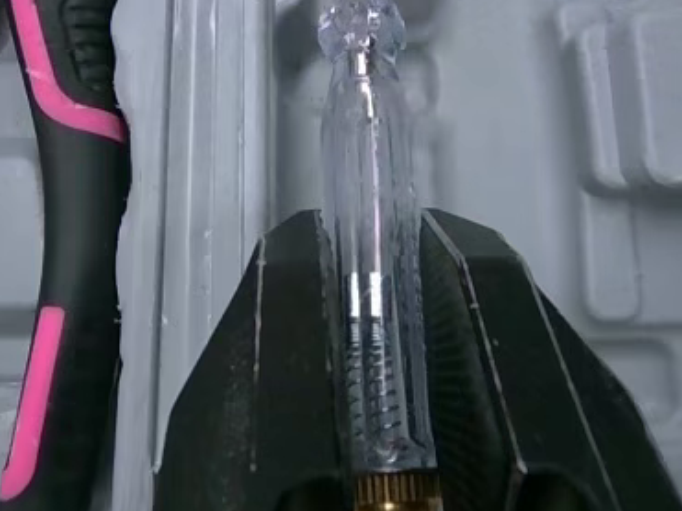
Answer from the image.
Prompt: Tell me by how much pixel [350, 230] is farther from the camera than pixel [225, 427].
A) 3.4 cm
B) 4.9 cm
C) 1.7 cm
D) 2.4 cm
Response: A) 3.4 cm

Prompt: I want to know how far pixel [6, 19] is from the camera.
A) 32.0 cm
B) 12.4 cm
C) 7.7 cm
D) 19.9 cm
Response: B) 12.4 cm

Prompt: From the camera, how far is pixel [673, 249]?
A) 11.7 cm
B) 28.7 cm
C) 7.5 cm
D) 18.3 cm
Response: A) 11.7 cm

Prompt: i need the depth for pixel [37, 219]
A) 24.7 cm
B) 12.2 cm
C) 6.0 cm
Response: B) 12.2 cm

